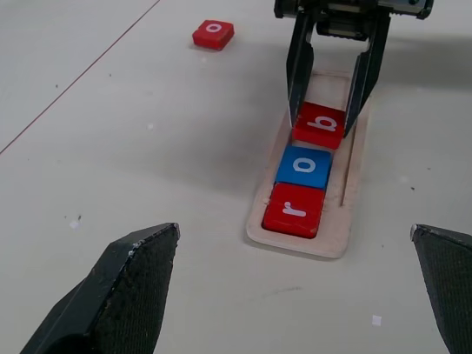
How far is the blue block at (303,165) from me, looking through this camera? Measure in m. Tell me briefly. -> The camera is separated from the blue block at (303,165) by 0.21m.
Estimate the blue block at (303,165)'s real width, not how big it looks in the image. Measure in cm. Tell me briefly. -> To grasp the blue block at (303,165), the gripper must open about 3cm.
